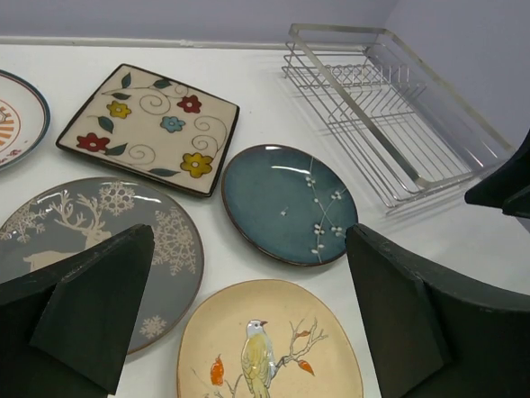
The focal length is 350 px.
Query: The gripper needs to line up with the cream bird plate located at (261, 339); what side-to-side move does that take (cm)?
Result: 0.4 to the right
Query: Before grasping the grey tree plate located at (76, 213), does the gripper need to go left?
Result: Yes
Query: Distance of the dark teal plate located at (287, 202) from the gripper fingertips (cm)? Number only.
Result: 38.1
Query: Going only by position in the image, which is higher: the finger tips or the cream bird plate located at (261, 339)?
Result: The finger tips
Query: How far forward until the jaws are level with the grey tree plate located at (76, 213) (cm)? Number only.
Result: 15.0
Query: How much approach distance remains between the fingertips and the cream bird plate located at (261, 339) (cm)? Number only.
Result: 3.4
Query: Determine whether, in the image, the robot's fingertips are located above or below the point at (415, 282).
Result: Above
